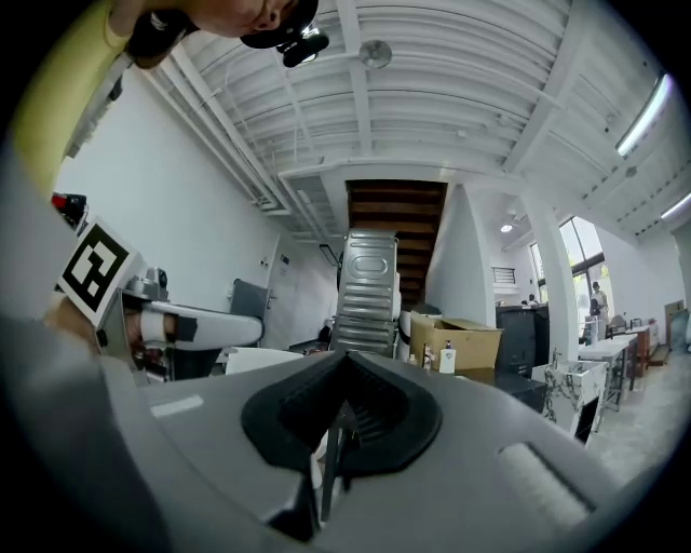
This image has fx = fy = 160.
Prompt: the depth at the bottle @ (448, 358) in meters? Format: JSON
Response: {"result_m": 0.82}

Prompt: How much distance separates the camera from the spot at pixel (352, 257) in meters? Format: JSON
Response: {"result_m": 1.46}

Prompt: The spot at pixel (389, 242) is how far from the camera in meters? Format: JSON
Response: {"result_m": 1.46}

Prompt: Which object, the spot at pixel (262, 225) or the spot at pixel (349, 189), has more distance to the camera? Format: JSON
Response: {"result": "spot at pixel (262, 225)"}

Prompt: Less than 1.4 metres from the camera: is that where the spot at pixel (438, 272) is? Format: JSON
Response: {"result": false}

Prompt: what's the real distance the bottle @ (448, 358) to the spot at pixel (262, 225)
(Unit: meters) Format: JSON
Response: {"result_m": 2.77}

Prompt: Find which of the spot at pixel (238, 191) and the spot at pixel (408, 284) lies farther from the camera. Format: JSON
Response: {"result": "spot at pixel (408, 284)"}

